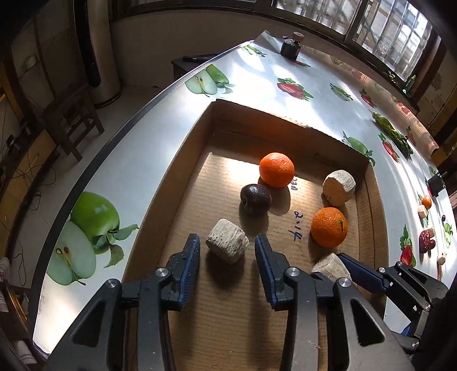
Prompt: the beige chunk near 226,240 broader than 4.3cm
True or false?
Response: False

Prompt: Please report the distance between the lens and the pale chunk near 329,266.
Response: 10.8cm

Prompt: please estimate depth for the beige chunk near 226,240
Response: 10.7cm

